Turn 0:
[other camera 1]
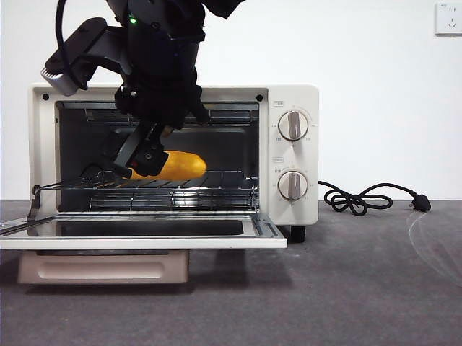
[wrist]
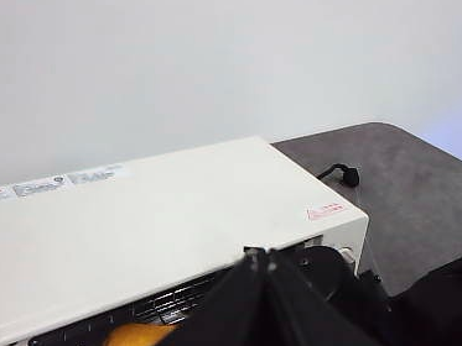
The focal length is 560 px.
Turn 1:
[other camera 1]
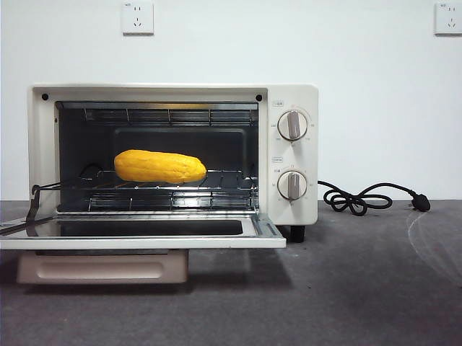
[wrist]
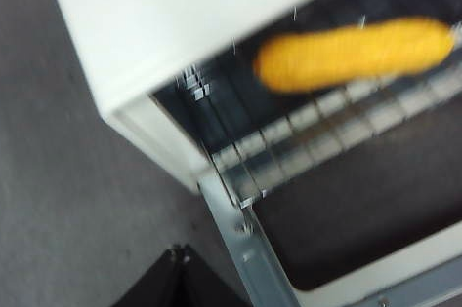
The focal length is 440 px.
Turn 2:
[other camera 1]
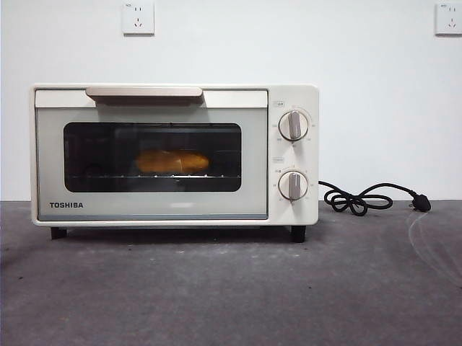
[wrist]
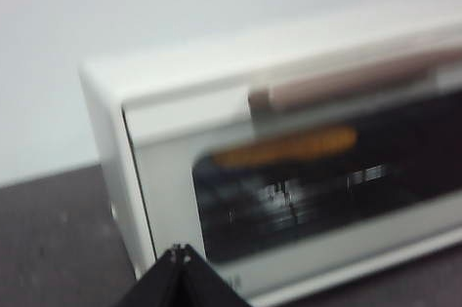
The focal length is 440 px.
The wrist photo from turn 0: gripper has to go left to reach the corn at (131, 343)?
Yes
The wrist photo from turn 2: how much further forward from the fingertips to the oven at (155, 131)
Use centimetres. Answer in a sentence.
The forward distance from the fingertips along the gripper's axis to the oven at (155, 131) is 13.6 cm.
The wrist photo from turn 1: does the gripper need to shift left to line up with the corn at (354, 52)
No
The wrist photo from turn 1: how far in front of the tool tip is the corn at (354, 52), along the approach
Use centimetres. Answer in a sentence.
The gripper's remaining advance to be level with the corn at (354, 52) is 19.6 cm.
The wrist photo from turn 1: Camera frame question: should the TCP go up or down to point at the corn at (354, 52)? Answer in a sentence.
In image space, the end effector points at the corn at (354, 52) after moving up.
